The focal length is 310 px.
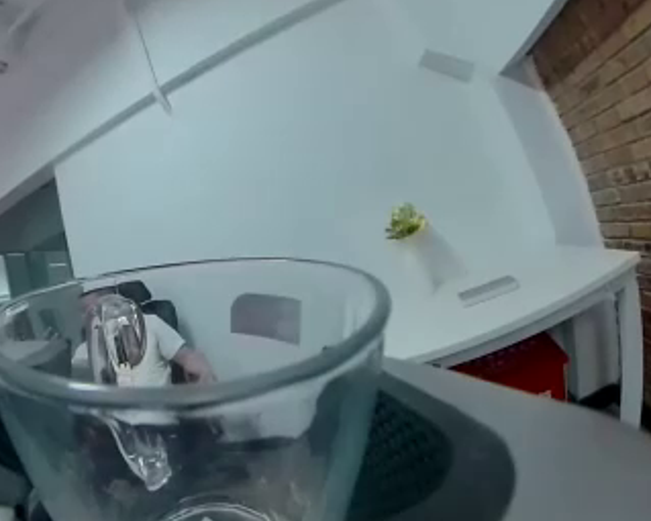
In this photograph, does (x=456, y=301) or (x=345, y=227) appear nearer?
(x=456, y=301)

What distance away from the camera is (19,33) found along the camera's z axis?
47.89 inches

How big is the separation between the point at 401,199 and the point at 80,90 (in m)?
1.978

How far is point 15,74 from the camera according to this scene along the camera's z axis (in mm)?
1323

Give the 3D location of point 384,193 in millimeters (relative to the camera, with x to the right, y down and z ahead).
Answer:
(254, -272, 1342)

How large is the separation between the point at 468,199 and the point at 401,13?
2.662 feet

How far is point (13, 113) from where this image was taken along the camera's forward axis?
4.494 feet

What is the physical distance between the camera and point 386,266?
1.376 metres

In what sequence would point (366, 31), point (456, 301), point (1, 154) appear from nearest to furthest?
point (456, 301)
point (366, 31)
point (1, 154)

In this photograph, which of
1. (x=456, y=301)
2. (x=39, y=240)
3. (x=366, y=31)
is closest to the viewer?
(x=456, y=301)

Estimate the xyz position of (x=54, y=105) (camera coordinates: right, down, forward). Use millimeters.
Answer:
(-1775, -1017, 1340)

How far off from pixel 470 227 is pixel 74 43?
2.599 m

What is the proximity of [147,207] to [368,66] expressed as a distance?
1314 mm

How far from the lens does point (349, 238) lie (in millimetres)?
1373

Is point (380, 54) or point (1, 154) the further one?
point (1, 154)

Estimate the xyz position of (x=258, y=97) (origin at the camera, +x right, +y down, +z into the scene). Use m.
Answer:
(-0.279, -0.772, 1.323)

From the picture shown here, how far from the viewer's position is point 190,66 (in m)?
1.263

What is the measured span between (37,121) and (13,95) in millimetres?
561

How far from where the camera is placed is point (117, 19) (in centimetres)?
123.5

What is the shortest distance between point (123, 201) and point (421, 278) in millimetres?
1530

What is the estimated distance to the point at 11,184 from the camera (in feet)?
4.754

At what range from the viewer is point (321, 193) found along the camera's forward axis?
1359mm

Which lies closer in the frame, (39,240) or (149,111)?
(149,111)
